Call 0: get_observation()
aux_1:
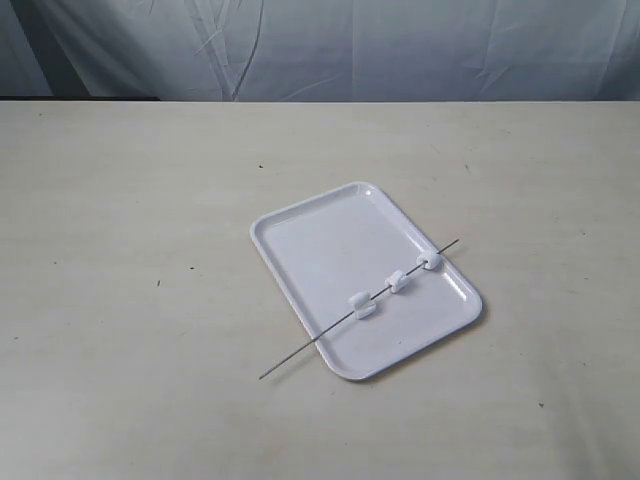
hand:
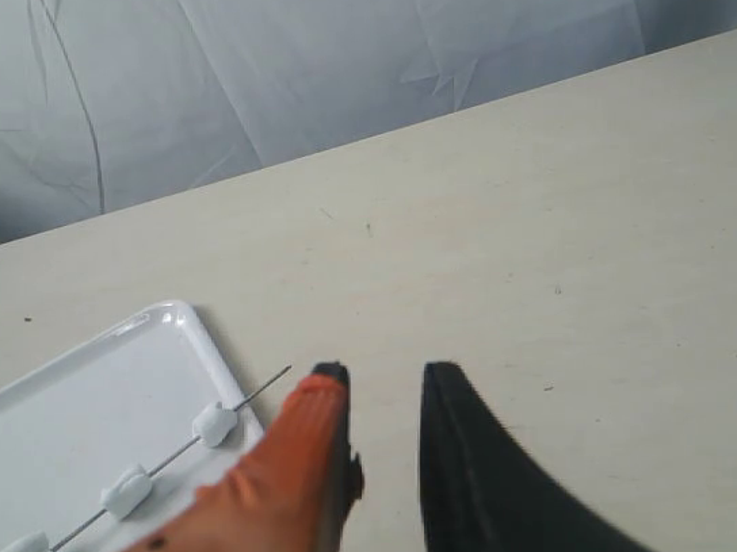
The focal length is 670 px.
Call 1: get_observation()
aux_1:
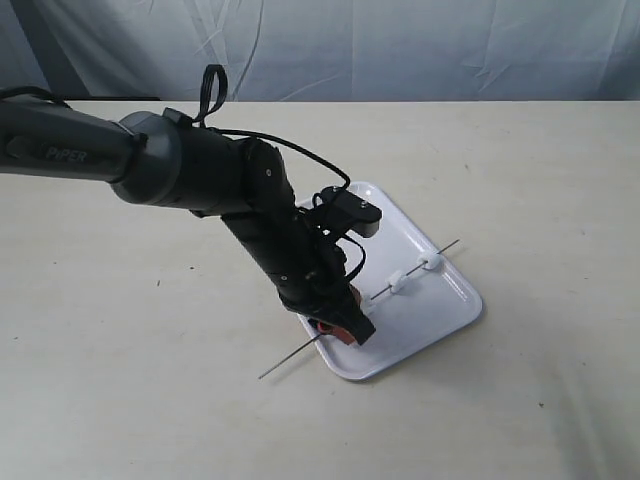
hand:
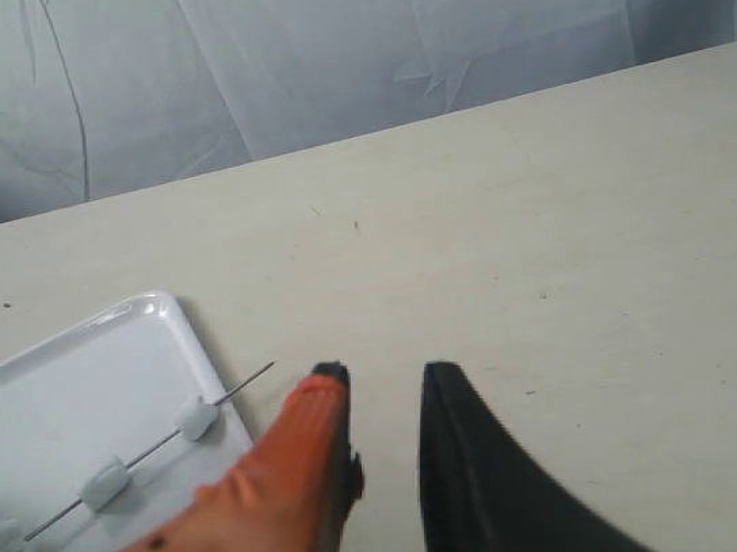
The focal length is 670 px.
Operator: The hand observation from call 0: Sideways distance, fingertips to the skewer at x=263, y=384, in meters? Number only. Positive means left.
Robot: 0.075
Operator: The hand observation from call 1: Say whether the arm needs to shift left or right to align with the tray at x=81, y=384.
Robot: left
